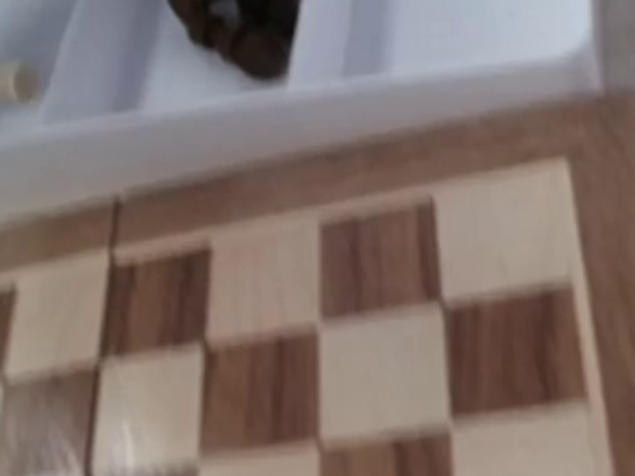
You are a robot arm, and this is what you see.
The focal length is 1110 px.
From the camera, how far is pixel column 144, row 122 in meters? A rough figure will do.
Roughly 0.30 meters.

From the camera, how far is pixel column 496, row 390 in meters? A rough figure will do.
Roughly 0.24 meters.

From the camera, how far is pixel column 257, row 385 in meters? A rough figure will do.
Roughly 0.26 meters.

From the camera, how far is pixel column 425, row 59 in meters? A rough figure will do.
Roughly 0.33 meters.

